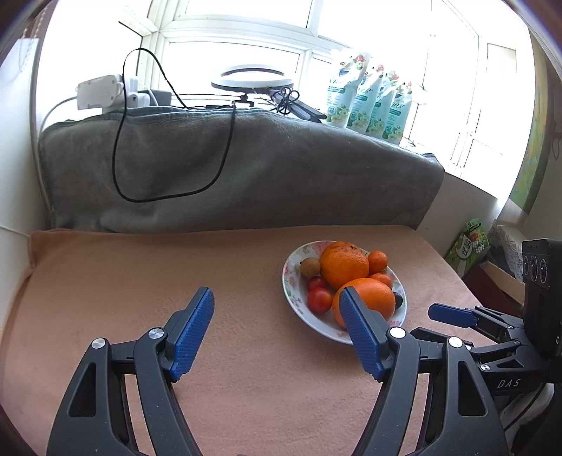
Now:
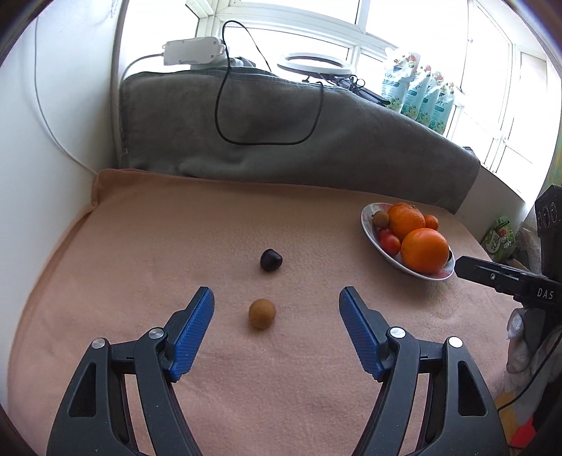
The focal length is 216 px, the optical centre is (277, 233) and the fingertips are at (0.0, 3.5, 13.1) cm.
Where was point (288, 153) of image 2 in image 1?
[198, 199]
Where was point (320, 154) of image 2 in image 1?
[234, 196]
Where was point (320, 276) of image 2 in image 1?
[228, 349]
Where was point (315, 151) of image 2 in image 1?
[228, 194]
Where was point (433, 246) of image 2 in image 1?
[374, 300]
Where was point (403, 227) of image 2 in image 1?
[337, 276]
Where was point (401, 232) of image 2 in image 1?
[335, 281]
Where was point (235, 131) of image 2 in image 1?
[140, 181]
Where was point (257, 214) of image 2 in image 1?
[169, 273]
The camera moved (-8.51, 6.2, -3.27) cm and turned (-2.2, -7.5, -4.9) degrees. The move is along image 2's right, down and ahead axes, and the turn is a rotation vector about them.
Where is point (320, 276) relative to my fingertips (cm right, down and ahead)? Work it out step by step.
Match in image 1: (228, 349)
Lens distortion: too large to triangulate
Estimated depth ≈ 24.4 cm
Right of the camera ≈ 5.0 cm
Down from the camera ≈ 5.0 cm
Offset = (right, down, depth) - fingertips = (5.0, 5.0, 24.4) - (0.0, 3.5, 13.1) = (5.0, 1.5, 11.3) cm
Between the fingers? no
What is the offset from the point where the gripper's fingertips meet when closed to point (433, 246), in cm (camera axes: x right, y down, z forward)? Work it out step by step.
Match in image 1: (374, 300)
Lens distortion: too large to triangulate
Estimated depth ≈ 23.1 cm
Right of the camera ≈ 20.7 cm
Down from the camera ≈ 1.7 cm
Offset = (right, down, depth) - fingertips = (20.7, 1.7, 23.1) - (0.0, 3.5, 13.1) = (20.7, -1.8, 10.0) cm
Between the fingers? no
